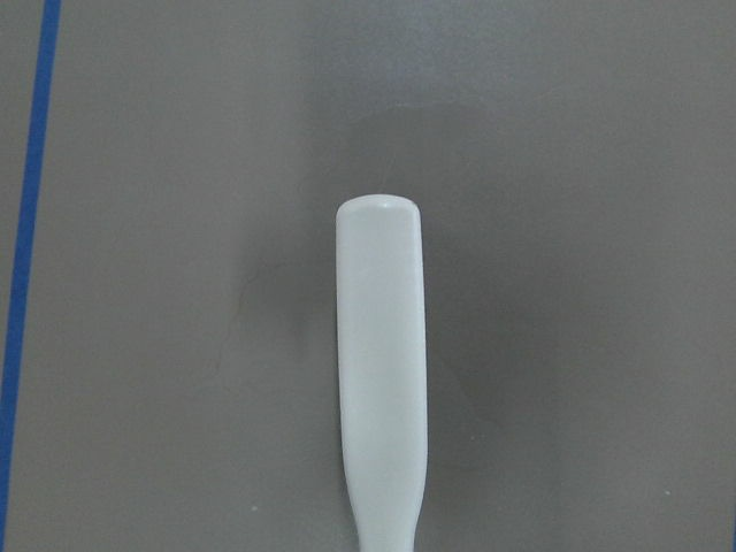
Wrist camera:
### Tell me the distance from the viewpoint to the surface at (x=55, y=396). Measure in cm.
It's roughly 30.2cm from the lens.

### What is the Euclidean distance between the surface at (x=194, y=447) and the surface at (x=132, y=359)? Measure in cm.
Just about 6.1cm.

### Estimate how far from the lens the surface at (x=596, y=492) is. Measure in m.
Somewhere near 0.285m.

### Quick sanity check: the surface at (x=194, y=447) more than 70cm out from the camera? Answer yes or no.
no

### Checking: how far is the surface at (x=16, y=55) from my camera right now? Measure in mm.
Estimated at 309mm.

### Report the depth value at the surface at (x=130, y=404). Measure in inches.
11.8in from the camera.

